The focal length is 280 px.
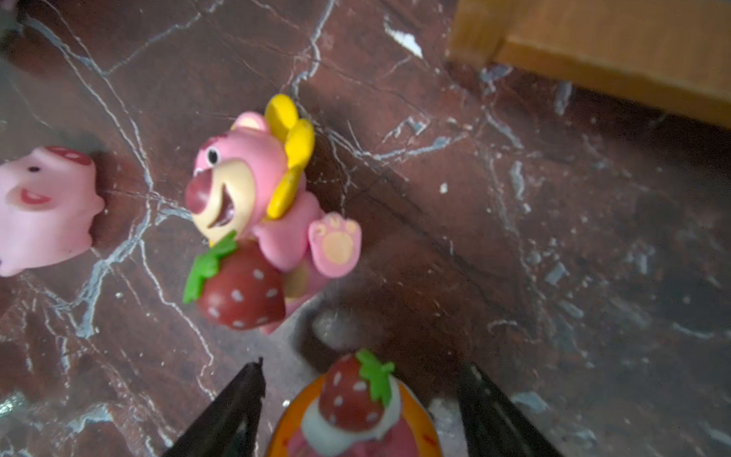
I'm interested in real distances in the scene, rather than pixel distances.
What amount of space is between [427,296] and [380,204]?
35mm

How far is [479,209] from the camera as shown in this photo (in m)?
0.094

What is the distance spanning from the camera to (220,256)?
62 millimetres

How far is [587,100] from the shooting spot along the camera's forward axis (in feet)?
0.278

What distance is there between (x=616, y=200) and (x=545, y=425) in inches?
2.93

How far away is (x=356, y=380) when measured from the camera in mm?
68

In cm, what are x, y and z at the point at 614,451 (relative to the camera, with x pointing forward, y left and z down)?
(9.7, -8.3, 6.9)

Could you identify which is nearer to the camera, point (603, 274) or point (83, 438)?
point (603, 274)

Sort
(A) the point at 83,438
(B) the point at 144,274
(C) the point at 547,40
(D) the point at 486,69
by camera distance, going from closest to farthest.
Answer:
(C) the point at 547,40
(D) the point at 486,69
(B) the point at 144,274
(A) the point at 83,438

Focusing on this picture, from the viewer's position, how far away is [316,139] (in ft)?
0.332

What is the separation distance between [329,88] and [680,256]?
121mm

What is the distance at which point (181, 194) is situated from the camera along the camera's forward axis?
0.114 metres

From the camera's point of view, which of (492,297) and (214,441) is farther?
(492,297)

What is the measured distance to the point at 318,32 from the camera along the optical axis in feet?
0.314

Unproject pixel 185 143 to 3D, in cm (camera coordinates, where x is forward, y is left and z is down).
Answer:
(11.1, 7.4, -3.3)

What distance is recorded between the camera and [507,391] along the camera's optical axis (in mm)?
101

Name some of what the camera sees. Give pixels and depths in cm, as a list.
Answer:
- strawberry-topped toy (356,421): 6.8 cm
